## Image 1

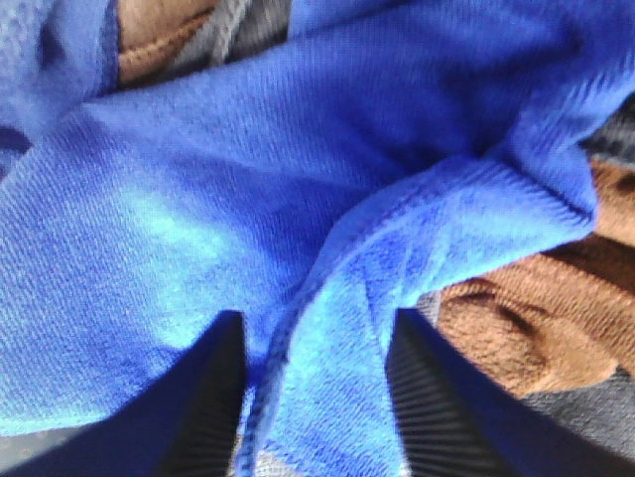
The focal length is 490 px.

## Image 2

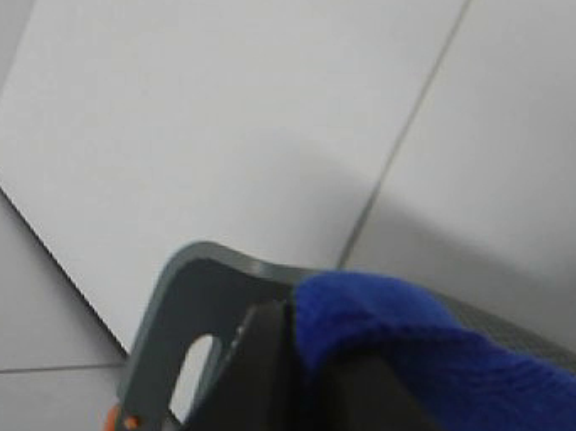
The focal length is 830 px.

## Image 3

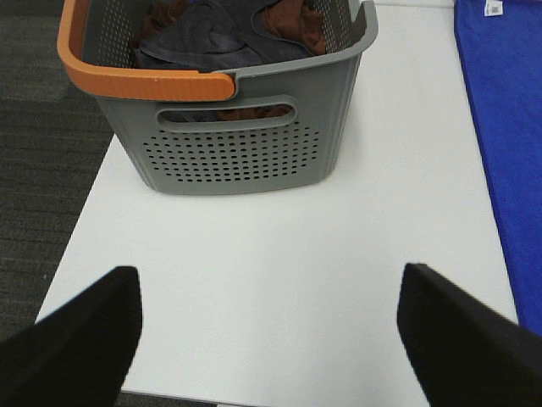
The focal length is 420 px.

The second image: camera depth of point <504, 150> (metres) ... 0.571
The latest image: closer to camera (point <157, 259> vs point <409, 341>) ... point <409, 341>
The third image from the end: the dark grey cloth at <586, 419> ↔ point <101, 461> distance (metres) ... 0.158
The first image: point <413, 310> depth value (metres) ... 0.116
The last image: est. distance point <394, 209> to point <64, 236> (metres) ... 1.064
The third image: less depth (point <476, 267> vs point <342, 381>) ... point <342, 381>
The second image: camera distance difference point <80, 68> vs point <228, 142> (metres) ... 0.196
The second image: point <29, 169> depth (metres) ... 1.031
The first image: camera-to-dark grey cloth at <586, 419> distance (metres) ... 0.163
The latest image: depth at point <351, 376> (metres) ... 0.372
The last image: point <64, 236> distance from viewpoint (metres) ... 1.228
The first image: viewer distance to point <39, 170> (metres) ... 0.138
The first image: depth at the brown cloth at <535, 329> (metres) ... 0.161
